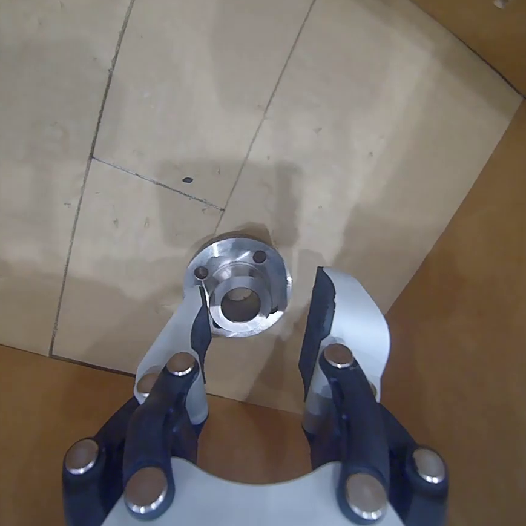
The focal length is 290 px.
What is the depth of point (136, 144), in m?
0.125
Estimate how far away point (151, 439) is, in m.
0.067
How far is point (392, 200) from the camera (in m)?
0.149
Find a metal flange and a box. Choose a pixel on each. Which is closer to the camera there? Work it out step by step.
Metal flange: at (240, 284), depth ≈ 14.5 cm
Box: at (8, 136), depth ≈ 11.6 cm
Depths: 11.6 < 14.5
Closer: box
